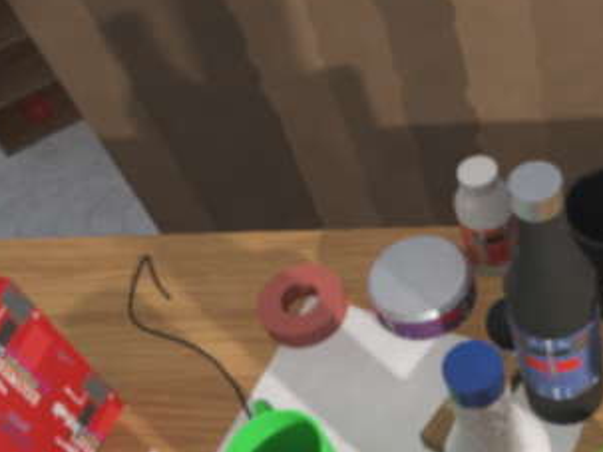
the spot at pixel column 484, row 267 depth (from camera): 76.4cm
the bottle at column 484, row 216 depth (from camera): 71.7cm
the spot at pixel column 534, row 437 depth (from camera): 50.2cm
